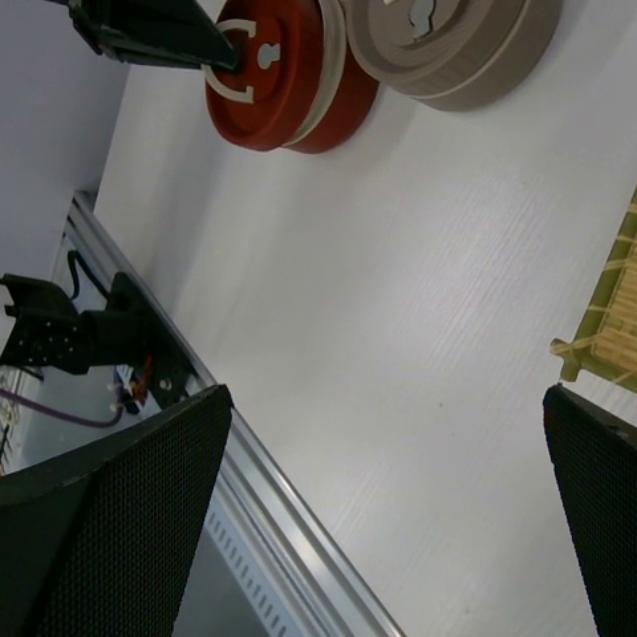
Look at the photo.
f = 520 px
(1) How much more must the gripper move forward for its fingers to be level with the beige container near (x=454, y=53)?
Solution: 0.199 metres
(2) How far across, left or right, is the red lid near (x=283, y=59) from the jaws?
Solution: 0.070 metres left
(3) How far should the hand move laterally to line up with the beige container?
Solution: 0.034 metres right
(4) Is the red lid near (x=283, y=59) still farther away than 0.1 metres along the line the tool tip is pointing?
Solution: yes
